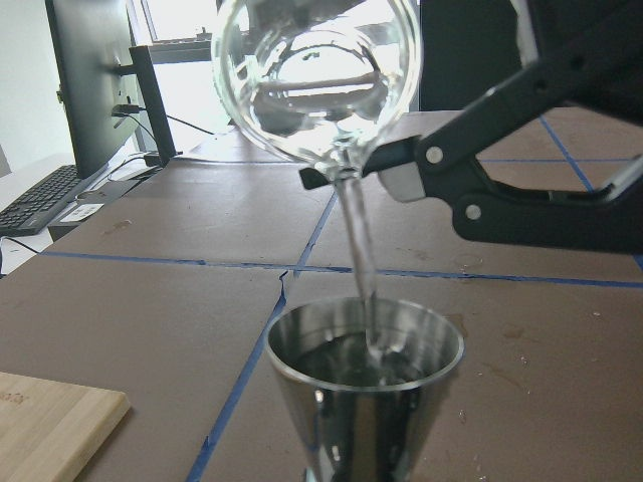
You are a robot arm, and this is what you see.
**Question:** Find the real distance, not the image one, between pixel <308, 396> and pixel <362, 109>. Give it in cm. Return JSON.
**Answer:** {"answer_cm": 9.2}

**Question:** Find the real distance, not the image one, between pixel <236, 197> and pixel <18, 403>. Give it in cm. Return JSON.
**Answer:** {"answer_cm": 48.8}

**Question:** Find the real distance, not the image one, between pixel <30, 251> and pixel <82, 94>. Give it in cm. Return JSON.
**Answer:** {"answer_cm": 32.8}

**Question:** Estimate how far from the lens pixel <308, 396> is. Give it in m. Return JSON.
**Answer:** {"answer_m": 0.153}

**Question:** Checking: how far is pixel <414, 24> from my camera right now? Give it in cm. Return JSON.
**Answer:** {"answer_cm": 12.3}

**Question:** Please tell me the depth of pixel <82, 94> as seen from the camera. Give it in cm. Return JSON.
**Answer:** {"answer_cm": 84.4}

